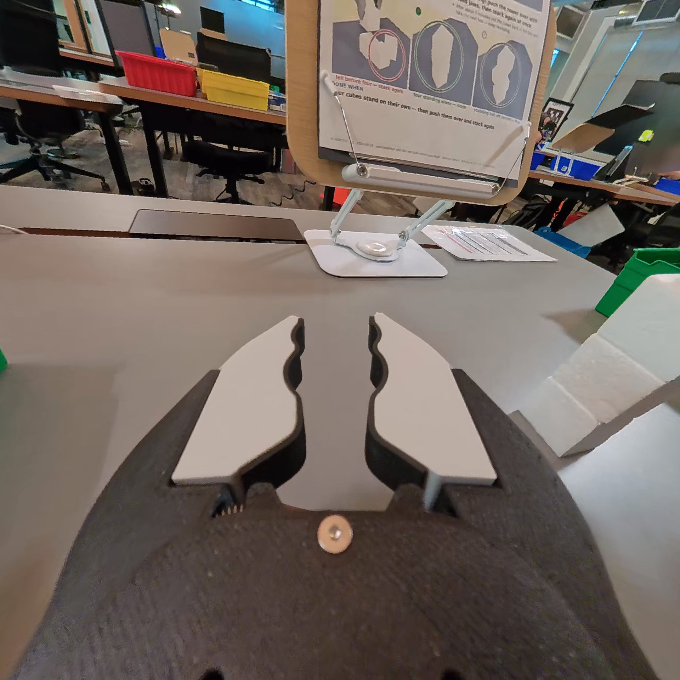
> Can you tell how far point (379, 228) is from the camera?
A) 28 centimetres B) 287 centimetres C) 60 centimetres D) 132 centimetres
C) 60 centimetres
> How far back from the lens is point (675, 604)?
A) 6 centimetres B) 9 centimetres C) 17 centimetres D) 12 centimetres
C) 17 centimetres
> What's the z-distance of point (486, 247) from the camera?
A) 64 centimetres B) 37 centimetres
A) 64 centimetres
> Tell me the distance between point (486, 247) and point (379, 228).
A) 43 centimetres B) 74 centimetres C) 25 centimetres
C) 25 centimetres
